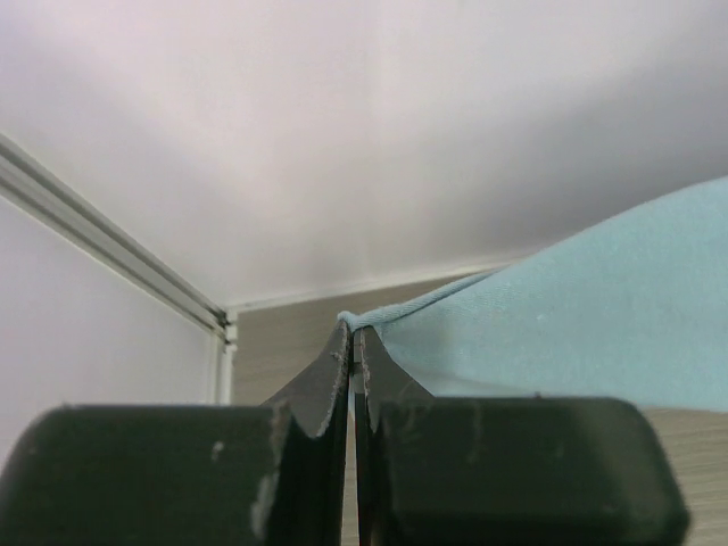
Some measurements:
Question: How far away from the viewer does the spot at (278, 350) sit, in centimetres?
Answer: 61.9 centimetres

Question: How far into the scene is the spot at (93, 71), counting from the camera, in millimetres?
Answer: 316 millimetres

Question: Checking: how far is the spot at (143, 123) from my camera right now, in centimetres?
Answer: 36.2 centimetres

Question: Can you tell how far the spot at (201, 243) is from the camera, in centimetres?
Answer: 52.7 centimetres

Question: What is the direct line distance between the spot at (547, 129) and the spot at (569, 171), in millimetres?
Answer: 77 millimetres

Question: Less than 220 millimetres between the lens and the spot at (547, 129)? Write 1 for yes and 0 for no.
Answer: 0

